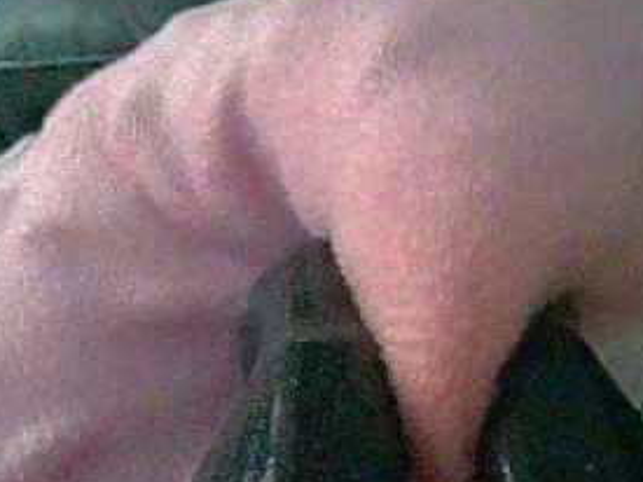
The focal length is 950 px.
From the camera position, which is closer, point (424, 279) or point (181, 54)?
point (424, 279)

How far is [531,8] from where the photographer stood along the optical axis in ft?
0.29

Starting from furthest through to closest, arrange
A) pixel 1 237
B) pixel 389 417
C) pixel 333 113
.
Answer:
pixel 1 237, pixel 333 113, pixel 389 417

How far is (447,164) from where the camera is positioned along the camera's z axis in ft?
0.25

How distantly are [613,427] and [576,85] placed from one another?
1.25 inches

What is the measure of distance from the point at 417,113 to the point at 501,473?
1.21 inches

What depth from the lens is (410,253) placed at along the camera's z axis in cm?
7.4

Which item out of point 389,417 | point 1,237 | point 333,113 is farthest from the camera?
point 1,237

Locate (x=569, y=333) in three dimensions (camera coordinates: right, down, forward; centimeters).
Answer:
(1.9, 0.7, 7.3)

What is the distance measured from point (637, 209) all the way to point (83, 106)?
0.07 meters

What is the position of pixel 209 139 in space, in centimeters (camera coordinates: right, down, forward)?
(-1.2, -1.1, 10.3)

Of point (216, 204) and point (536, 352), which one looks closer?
point (536, 352)

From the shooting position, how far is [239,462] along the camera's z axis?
6.5 cm

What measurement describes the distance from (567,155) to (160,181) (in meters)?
0.05

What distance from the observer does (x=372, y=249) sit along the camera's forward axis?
76 millimetres

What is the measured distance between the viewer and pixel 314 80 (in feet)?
0.30

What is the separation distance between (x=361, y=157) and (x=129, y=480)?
0.142 ft

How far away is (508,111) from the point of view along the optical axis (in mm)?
79

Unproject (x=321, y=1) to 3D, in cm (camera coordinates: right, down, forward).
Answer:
(0.0, -2.5, 9.9)

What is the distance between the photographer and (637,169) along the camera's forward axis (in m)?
0.09

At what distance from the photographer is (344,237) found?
0.08 m

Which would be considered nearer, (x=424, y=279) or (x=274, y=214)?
(x=424, y=279)
